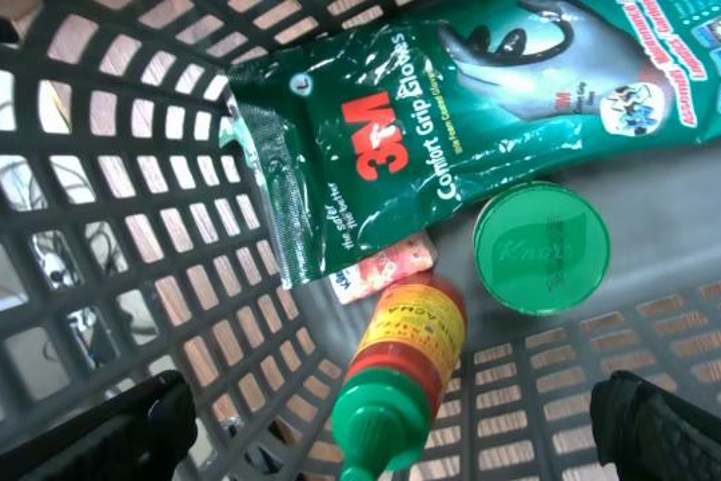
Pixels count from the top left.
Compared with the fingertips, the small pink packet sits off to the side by 1.4 centimeters left.
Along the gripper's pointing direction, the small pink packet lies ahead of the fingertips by 18.4 centimeters.
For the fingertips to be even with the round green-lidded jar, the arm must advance 12.0 centimeters.
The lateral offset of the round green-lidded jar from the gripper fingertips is 7.1 centimeters right.
